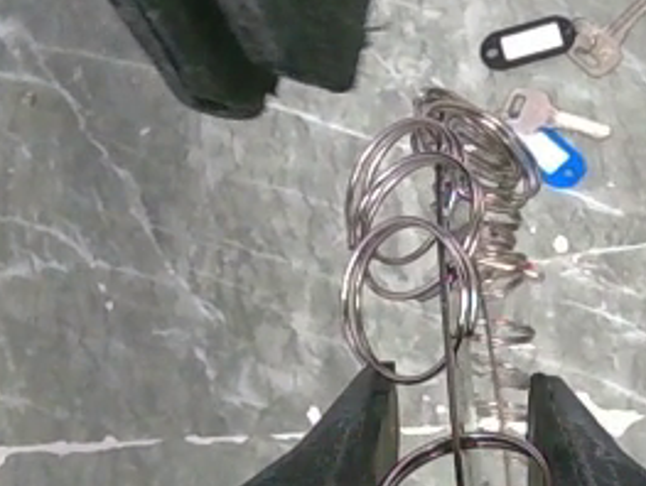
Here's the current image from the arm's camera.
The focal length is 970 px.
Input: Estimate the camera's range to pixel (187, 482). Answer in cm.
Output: It's roughly 46.8cm from the lens.
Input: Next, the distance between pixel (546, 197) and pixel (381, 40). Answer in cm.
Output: Close to 12.2cm.
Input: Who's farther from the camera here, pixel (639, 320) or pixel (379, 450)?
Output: Pixel (639, 320), I'd say.
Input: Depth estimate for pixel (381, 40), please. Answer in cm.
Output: I'd say 50.4cm.
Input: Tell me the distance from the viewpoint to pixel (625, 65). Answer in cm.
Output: Looks like 46.5cm.
